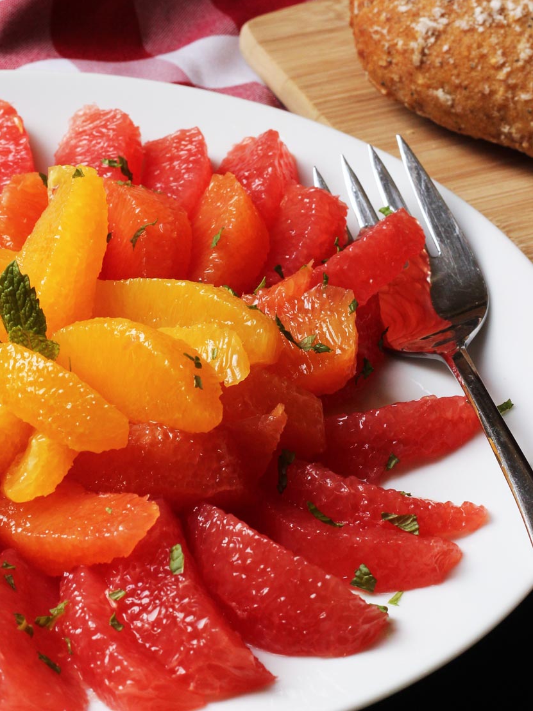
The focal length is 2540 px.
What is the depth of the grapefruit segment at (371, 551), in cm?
86.3
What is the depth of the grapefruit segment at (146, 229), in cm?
95.3
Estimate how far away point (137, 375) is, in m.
0.874
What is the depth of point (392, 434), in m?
0.910
